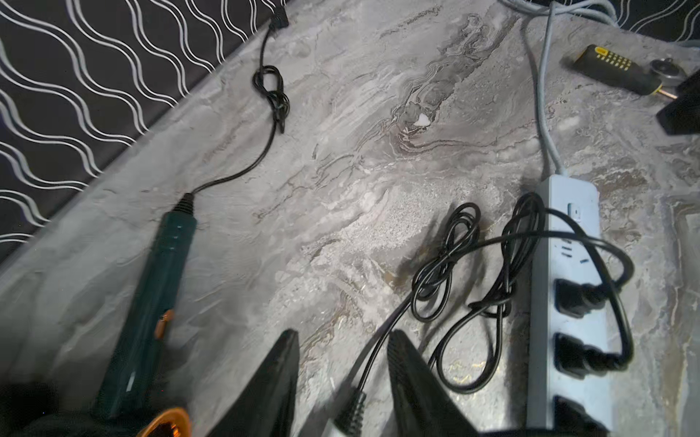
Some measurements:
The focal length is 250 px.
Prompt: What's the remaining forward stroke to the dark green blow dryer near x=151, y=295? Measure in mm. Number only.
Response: 104

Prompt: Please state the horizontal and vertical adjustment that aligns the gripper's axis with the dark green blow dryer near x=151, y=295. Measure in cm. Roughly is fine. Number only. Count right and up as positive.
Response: (-18, -8)

